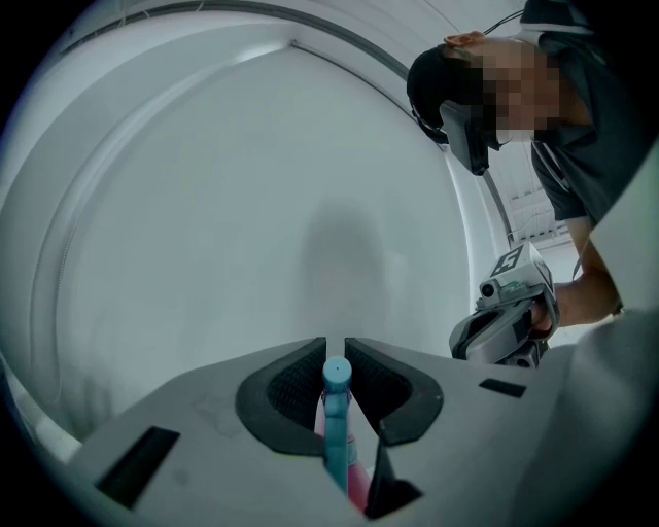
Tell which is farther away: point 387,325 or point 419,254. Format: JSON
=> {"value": "point 419,254"}
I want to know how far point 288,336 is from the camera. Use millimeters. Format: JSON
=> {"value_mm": 257}
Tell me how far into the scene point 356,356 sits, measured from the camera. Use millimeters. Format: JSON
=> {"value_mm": 91}
